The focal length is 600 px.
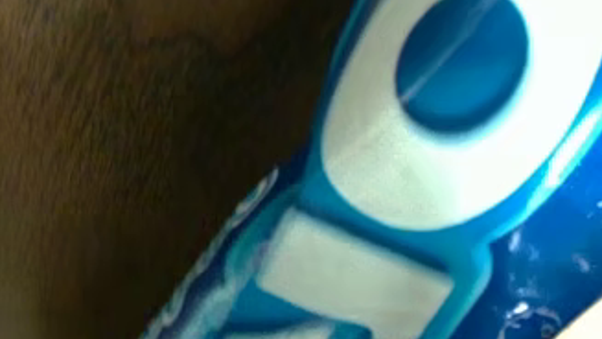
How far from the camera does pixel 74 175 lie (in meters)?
0.087

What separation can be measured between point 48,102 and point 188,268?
3.3cm

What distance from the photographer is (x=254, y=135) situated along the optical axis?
0.287 feet

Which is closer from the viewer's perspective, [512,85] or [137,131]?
[512,85]

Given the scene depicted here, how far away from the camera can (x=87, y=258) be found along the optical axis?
3.67 inches

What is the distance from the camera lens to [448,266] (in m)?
0.051

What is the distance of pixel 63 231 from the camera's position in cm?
9.1

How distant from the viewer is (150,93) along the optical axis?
0.273ft

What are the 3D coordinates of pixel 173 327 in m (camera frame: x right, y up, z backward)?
(-0.013, -0.016, -0.061)

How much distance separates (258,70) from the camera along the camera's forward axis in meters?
0.084

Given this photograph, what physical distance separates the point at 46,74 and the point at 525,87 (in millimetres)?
62

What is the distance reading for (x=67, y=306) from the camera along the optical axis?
3.79 inches

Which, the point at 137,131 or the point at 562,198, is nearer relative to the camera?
the point at 562,198

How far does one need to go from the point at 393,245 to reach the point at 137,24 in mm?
48

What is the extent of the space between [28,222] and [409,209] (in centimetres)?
6.4

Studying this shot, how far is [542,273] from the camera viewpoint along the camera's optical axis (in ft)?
0.170

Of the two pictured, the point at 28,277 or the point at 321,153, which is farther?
the point at 28,277

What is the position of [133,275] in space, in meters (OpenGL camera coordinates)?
(-0.027, -0.017, -0.095)

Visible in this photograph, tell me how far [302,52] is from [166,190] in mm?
29

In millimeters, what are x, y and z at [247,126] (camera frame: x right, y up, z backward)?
(-8, 6, -87)

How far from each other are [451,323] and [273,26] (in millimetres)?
47
